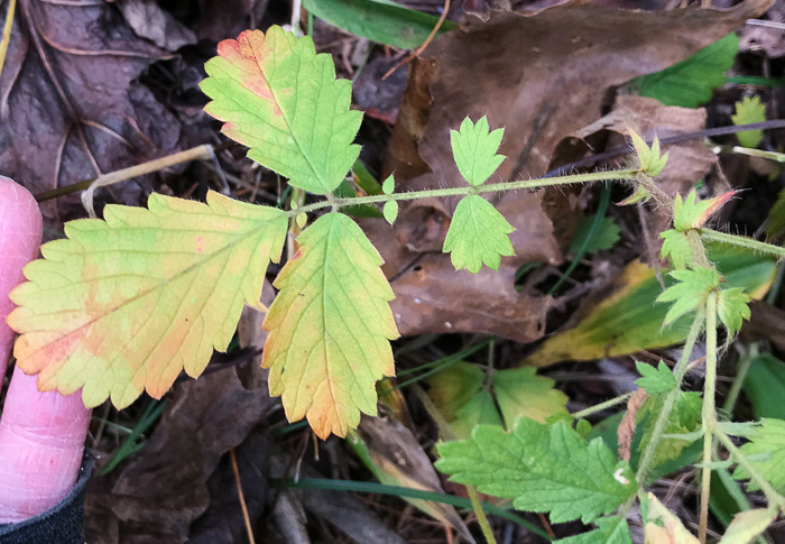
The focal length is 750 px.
[request] How far from the leaf with yellow edge at (x=142, y=295) is the small leaflet at (x=478, y=236)?
[reply] Somewhere around 0.063 metres.
[request] What is the depth separation between the green stem at (x=471, y=188) and the spot at (x=638, y=298), the farther of the two?
[reply] Depth difference is 0.047 metres.
[request] Could you estimate how far the leaf with yellow edge at (x=142, y=295) is from the camera?
[reply] Depth: 0.139 metres.
[request] is the small leaflet at (x=478, y=236) further away than 0.18 metres from cam
[reply] no
[request] Quick one: depth of the spot at (x=178, y=234)?
[reply] About 0.141 metres.
[request] So is the spot at (x=242, y=16) further from the camera than 0.3 metres, would you say?
[reply] no
[request] Please tell me the depth of the spot at (x=159, y=277) as seen from the camera.
[reply] Roughly 0.140 metres from the viewpoint.
[request] If I drew a straight line from the spot at (x=159, y=277) to the green stem at (x=471, y=188), how long would it be?
[reply] Looks like 0.060 metres.
